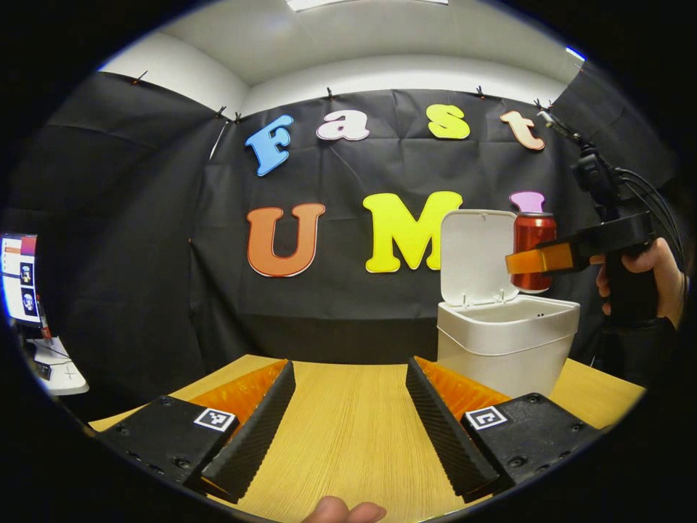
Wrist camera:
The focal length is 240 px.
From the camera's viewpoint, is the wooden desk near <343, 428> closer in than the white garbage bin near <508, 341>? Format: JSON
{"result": false}
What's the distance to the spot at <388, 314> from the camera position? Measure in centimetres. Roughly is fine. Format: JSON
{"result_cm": 69}
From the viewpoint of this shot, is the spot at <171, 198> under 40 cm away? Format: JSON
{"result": false}
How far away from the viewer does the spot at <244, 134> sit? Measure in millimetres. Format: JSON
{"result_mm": 842}
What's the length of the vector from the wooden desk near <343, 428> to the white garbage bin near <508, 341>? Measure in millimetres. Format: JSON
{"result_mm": 344}
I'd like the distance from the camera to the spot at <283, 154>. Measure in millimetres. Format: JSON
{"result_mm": 813}
